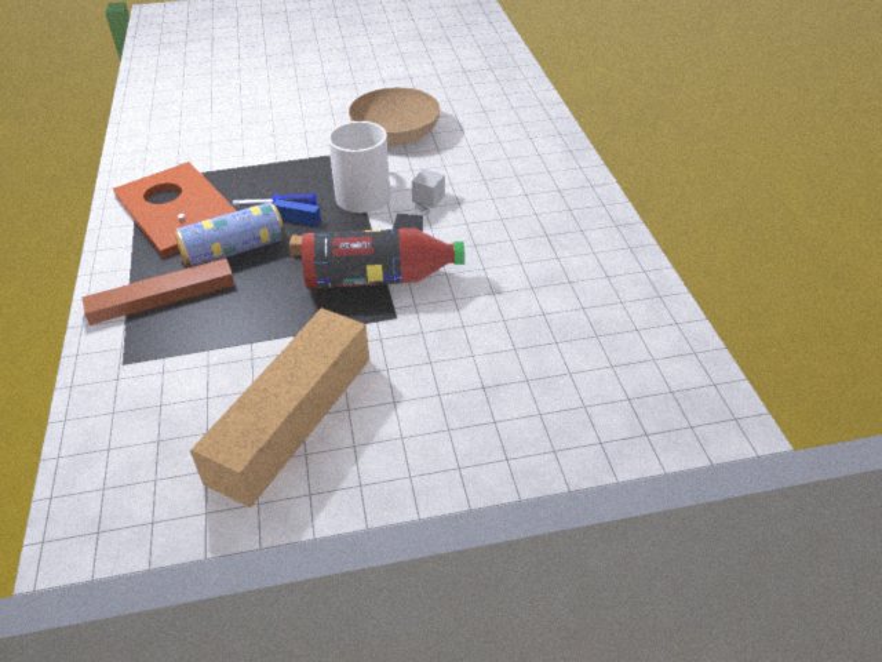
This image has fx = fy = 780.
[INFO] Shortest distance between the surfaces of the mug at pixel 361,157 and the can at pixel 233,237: 0.098 m
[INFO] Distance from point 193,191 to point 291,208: 0.164 m
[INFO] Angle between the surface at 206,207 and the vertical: 90°
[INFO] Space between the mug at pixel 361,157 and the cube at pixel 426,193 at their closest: 0.033 m
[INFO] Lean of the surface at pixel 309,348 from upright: 90°
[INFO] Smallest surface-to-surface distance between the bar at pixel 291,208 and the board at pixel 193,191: 0.043 m
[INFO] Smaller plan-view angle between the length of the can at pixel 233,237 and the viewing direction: 63°
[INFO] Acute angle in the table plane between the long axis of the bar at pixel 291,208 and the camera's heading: 73°
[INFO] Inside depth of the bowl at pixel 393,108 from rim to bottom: 0.041 m
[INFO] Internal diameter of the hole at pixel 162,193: 0.055 m
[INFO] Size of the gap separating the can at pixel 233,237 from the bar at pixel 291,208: 0.019 m
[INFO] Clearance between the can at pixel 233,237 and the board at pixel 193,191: 0.010 m
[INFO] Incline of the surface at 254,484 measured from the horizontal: 90°
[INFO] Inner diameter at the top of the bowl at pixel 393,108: 0.143 m
